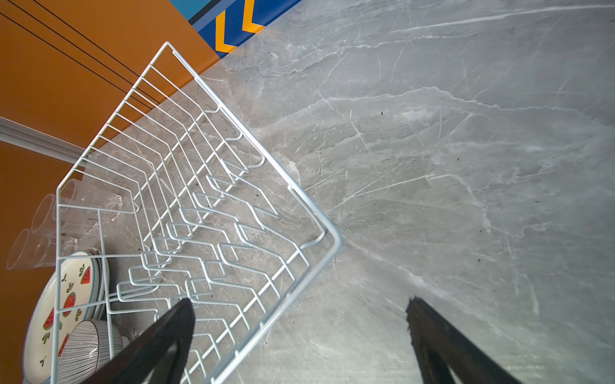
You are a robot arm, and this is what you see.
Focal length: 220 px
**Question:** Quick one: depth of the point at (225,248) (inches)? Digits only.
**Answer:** 12.8

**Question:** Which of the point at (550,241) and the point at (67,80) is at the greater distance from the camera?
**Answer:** point at (67,80)

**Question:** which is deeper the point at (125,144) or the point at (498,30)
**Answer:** point at (125,144)

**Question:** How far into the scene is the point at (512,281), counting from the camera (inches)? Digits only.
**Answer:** 6.9

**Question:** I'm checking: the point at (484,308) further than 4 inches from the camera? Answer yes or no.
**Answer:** yes

